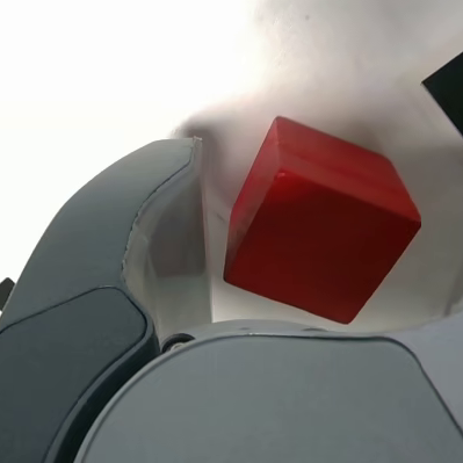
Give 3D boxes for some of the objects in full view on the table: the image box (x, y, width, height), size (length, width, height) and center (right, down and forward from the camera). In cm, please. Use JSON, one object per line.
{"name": "red cube", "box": [225, 117, 195, 207], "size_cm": [4.1, 4.0, 4.0], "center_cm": [2.3, -0.7, 14.0]}

